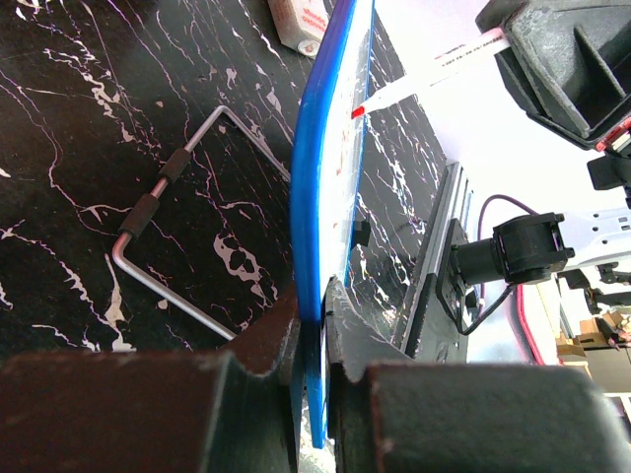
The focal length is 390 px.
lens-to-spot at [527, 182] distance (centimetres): 80.1
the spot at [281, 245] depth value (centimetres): 29.3
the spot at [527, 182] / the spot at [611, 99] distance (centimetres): 68.0
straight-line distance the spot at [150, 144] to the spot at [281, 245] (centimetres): 11.6
